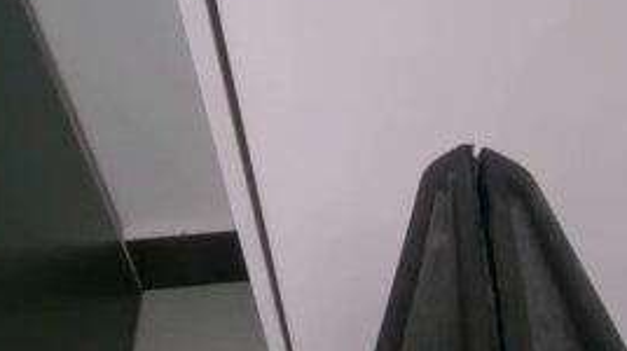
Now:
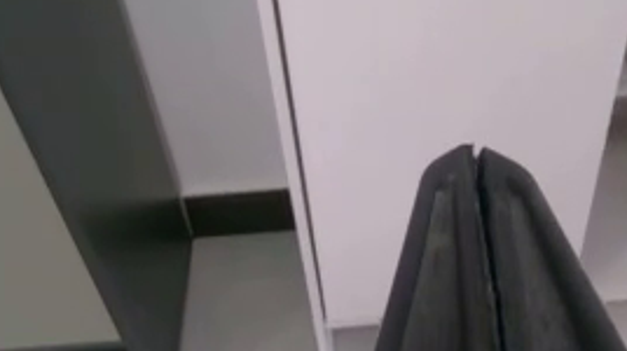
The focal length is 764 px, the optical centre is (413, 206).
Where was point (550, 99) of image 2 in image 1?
out of view
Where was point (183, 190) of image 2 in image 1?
[125, 232]
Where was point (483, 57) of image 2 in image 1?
[571, 57]
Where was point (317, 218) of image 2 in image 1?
[295, 304]
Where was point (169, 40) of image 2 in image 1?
[93, 34]
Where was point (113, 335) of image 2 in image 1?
out of view
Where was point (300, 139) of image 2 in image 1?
[265, 190]
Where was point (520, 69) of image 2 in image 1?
out of view
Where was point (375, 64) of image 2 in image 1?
[389, 70]
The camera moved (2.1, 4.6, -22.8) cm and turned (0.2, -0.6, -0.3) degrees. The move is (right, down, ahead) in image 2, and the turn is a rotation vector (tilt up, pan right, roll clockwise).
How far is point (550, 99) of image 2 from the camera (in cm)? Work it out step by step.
Same point in image 1: out of view, so can't triangulate
Depth by eye ≈ 58.8 cm
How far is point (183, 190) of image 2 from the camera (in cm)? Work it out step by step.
Same point in image 1: (125, 232)
Lens distortion: small
With the camera's turn undone = (125, 232) rotated by (-0.2, 0.6, 0.3) degrees = (134, 233)
Disparity in x = 134 - 183 = -49 px
Pixels from centre = 134 - 413 = -279 px
Depth = (focal length × move right - pixels from centre × move ahead) / disparity = (764 × 2.1 - (-279) × (-22.8)) / (-49) = (1604.4 - 6361.2) / (-49) = -4756.8 / (-49) = 97.1 cm
